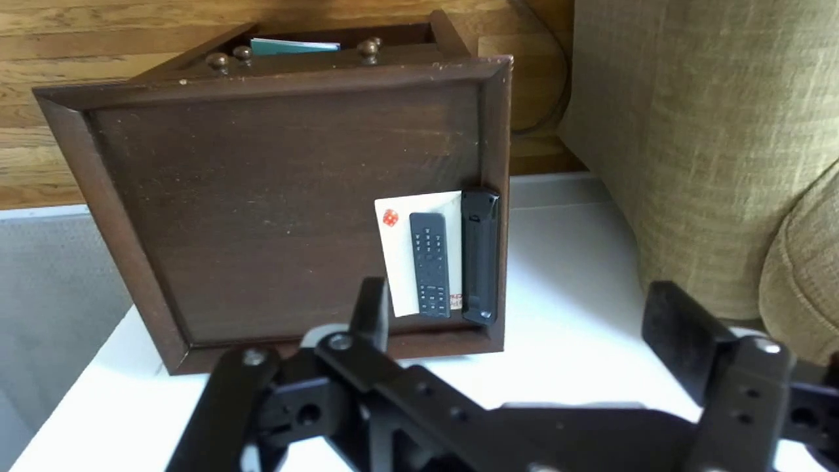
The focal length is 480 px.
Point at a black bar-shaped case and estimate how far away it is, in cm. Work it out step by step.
Location: (480, 256)
Edges: (462, 256), (498, 256)
Span in the image = 498 - 462 = 36 px
Physical span ≈ 4.6 cm
Depth = focal length * physical span / span in the image = 480 * 4.6 / 36 = 61.3 cm
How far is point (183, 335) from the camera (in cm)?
71.2
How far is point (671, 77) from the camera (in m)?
0.597
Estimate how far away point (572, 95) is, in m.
1.140
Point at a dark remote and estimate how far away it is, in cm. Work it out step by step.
Location: (429, 261)
Edges: (414, 266), (447, 264)
Span in the image = sqrt((447 - 414)^2 + (266 - 264)^2) = 33 px
Physical span ≈ 4.3 cm
Depth = focal length * physical span / span in the image = 480 * 4.3 / 33 = 62.5 cm
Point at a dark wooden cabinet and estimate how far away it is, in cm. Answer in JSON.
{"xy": [248, 217], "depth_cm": 62.2}
